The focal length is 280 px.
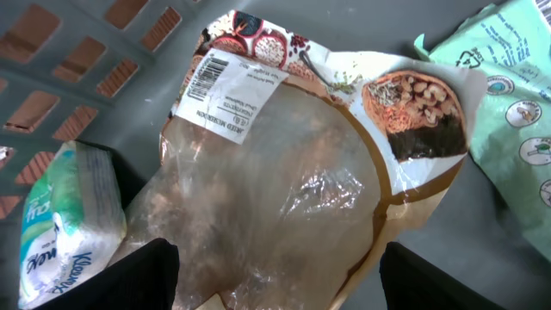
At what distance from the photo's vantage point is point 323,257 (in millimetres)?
107

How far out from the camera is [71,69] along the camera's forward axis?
0.431 feet

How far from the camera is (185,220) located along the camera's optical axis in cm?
12.6

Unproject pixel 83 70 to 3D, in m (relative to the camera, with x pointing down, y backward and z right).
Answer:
(-0.042, -0.136, -0.095)

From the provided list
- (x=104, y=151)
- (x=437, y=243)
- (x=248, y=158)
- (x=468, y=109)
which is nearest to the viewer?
(x=468, y=109)

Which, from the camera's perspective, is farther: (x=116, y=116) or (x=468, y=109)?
(x=116, y=116)

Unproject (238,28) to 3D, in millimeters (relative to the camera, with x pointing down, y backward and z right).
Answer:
(-66, -145, -20)

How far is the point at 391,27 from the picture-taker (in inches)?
6.04

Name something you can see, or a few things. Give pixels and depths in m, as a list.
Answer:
- bag (284,189): 0.113 m
- green pouch (508,112): 0.124 m
- tissue pack (65,223): 0.121 m

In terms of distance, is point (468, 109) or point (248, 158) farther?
point (248, 158)

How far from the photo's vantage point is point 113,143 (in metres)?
0.17

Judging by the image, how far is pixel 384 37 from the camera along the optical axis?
154 mm

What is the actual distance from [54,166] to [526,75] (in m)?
0.23

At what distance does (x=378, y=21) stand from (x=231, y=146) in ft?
0.36

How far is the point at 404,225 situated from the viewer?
104 millimetres

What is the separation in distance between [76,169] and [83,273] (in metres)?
0.05

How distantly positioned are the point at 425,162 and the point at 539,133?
0.06 m

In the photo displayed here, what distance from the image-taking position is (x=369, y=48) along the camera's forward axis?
15.5 centimetres
